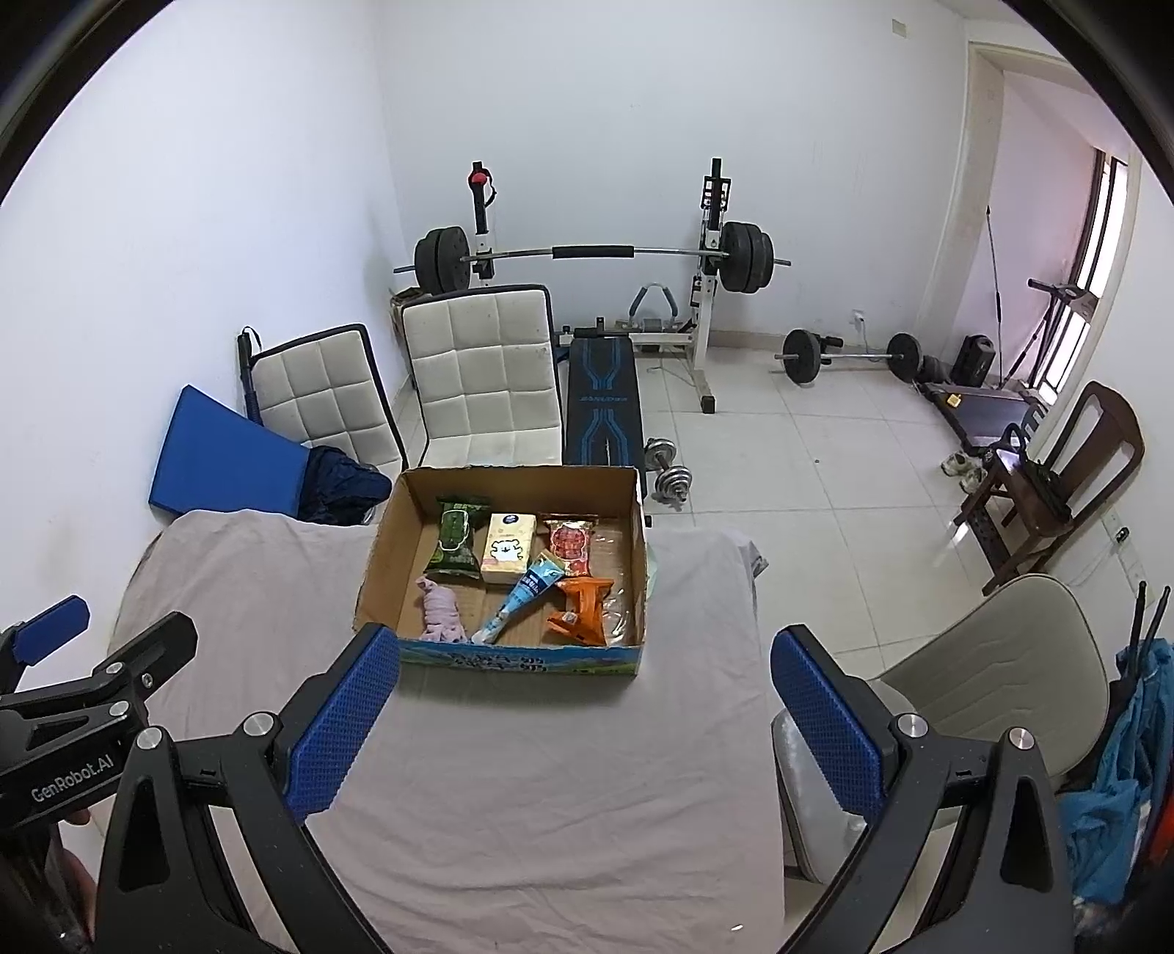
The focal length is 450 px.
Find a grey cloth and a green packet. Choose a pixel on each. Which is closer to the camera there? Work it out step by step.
Grey cloth: pixel (503, 813), depth ≈ 40.3 cm
Green packet: pixel (454, 558), depth ≈ 57.9 cm
Comparison: 40.3 < 57.9
Closer: grey cloth
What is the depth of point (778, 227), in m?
1.758
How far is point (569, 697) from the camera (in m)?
0.499
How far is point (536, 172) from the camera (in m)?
1.607
